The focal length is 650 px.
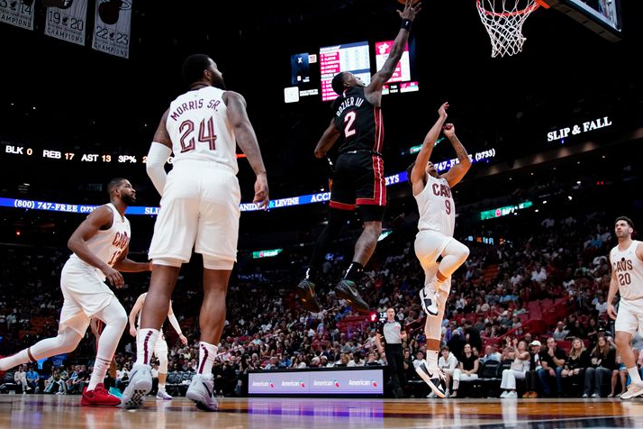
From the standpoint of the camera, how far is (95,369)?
203 inches

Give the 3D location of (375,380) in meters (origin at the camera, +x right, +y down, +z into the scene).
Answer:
(1.00, 3.04, 11.93)

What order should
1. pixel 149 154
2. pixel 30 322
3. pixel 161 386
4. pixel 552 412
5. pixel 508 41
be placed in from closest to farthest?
pixel 552 412, pixel 149 154, pixel 161 386, pixel 508 41, pixel 30 322

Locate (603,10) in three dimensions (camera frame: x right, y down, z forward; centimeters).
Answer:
(416, -300, 954)

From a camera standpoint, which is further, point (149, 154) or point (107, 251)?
point (107, 251)

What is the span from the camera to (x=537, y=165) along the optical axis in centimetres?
2461

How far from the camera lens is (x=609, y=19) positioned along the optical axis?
9541 millimetres

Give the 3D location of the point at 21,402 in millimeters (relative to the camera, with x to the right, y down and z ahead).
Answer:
(-2854, 1785, 6261)

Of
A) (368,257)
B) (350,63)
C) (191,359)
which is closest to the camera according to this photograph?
(368,257)

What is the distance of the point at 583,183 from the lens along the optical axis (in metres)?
23.9

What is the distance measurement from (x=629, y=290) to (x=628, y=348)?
2.11 feet

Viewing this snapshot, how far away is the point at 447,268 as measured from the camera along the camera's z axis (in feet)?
21.5

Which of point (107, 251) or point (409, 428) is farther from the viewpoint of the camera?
point (107, 251)

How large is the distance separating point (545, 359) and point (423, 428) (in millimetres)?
9826

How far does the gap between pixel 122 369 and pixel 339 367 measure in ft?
37.3

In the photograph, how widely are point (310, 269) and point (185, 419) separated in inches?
111

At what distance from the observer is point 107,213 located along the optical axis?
18.1ft

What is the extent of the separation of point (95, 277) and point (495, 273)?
64.5 feet

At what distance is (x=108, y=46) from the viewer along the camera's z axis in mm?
21799

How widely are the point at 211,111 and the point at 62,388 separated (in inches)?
709

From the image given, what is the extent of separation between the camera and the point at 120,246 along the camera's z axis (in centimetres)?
579

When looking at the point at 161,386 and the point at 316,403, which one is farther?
the point at 161,386

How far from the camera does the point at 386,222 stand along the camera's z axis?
103 ft
